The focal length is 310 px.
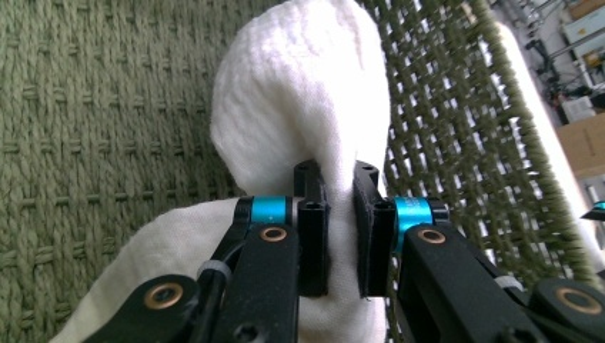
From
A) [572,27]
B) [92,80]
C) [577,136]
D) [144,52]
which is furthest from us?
[572,27]

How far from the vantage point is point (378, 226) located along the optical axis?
0.076m

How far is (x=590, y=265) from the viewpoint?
0.116 metres

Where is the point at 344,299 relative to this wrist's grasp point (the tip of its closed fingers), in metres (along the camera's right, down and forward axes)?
(0.001, 0.026, -0.033)

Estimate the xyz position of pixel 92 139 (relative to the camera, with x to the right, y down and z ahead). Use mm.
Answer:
(-95, -14, 139)

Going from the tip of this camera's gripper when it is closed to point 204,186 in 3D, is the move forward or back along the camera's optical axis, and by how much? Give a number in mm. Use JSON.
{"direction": "forward", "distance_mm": 47}

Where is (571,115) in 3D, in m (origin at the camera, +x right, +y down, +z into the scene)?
(2.351, -0.493, 2.687)

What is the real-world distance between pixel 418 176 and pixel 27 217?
0.181 metres

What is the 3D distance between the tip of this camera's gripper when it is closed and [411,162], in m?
0.084

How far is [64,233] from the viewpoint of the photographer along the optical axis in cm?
12.4

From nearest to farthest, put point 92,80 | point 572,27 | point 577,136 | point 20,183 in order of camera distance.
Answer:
point 20,183 < point 92,80 < point 577,136 < point 572,27

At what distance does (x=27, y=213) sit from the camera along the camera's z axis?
120 millimetres

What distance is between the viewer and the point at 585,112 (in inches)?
103.07

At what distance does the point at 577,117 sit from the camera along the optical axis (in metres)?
2.662

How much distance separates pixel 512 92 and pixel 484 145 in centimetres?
2.6

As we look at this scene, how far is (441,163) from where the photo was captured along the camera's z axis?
0.535 feet

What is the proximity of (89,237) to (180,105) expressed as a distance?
7.9 cm

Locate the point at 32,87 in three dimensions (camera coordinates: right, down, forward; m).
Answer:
(-0.116, -0.036, 0.132)

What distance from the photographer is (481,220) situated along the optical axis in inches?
5.81

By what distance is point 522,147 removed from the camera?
0.133 metres

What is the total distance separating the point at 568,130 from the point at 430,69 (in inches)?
121.11

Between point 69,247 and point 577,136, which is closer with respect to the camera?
point 69,247

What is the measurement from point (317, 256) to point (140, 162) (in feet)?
0.361

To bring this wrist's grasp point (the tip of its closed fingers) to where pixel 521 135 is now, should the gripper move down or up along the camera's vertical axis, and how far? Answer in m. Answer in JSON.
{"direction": "up", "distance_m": 0.023}

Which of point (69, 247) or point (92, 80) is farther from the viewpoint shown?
point (92, 80)

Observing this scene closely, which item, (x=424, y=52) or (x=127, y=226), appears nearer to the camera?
(x=127, y=226)

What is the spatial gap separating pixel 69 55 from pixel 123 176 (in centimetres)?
6.4
